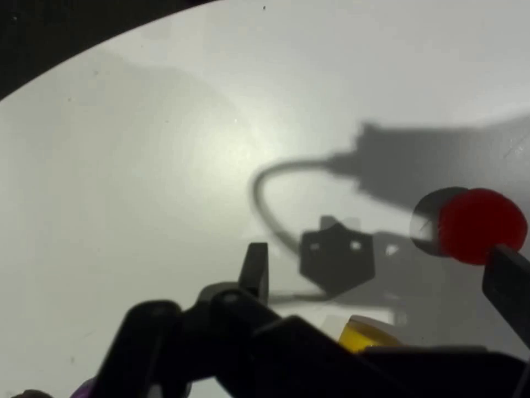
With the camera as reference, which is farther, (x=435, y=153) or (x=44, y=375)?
(x=44, y=375)

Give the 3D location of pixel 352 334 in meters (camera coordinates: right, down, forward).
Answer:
(0.051, 0.079, 0.232)

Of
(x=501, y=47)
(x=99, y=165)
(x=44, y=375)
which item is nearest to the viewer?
(x=501, y=47)

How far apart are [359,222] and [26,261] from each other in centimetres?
22.8

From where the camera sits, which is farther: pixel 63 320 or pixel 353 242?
pixel 63 320

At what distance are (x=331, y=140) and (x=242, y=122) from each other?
0.058 metres

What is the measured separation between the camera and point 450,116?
239 mm

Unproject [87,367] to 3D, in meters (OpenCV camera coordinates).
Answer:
(-0.123, 0.117, 0.295)

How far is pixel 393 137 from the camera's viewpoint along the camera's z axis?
0.807 ft

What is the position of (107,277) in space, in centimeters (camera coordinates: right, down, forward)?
(-10.6, 5.3, 28.6)

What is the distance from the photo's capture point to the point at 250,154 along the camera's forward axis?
26.2cm

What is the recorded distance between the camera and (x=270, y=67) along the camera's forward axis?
25.5cm

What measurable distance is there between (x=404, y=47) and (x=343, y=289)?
0.157m

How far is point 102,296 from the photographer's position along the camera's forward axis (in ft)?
0.944

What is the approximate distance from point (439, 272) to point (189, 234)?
165 mm

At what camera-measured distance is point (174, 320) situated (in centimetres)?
10.6

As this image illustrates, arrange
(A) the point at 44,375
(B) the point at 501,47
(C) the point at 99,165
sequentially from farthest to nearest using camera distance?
1. (A) the point at 44,375
2. (C) the point at 99,165
3. (B) the point at 501,47

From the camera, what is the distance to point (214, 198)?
0.268 meters

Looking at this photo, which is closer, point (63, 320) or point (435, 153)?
point (435, 153)

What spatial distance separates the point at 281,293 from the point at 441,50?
0.597ft

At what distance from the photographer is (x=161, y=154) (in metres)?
0.272

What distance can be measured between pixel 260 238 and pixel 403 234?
0.303 feet

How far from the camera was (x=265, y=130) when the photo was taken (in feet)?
0.849
